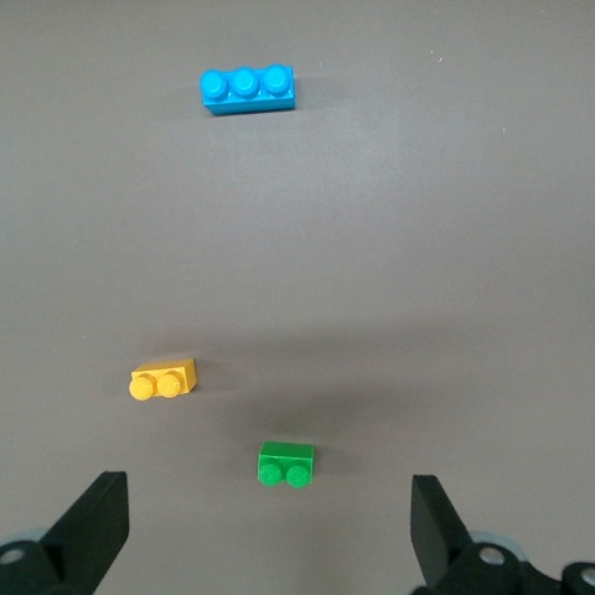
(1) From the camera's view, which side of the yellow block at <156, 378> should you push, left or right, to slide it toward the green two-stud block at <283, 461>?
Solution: left
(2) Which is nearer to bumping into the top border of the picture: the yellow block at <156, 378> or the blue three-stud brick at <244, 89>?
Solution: the blue three-stud brick
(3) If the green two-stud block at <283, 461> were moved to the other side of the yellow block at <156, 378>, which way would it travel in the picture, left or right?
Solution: left
